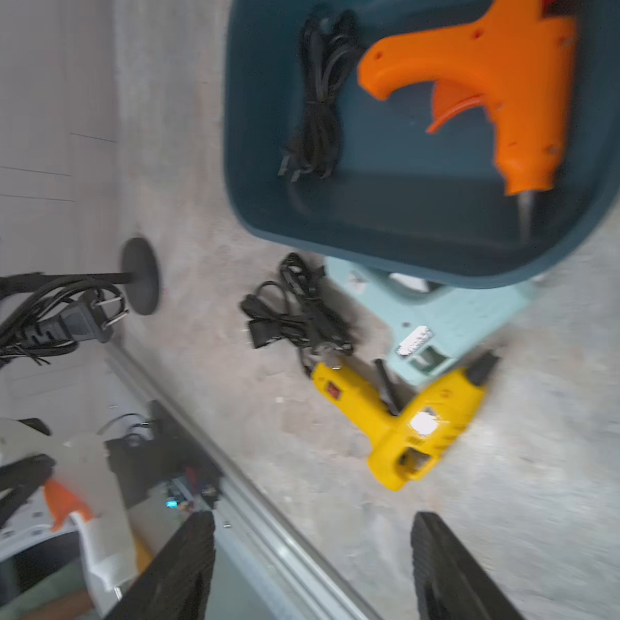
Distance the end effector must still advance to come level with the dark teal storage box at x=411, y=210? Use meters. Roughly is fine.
Looks like 0.19 meters.
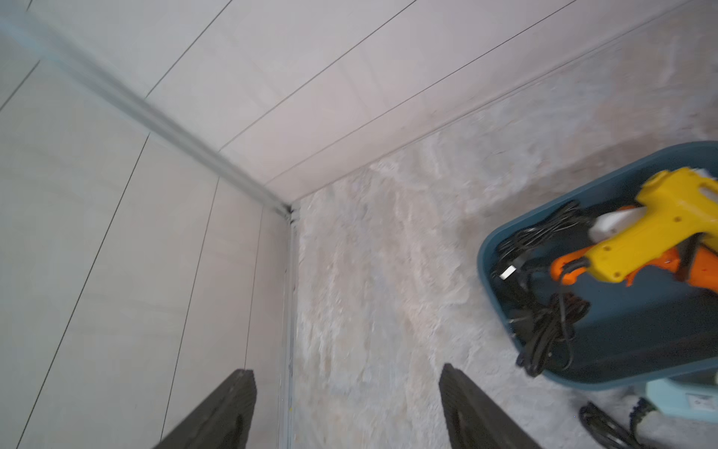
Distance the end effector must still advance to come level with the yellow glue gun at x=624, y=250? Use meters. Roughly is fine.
Looks like 0.13 meters.
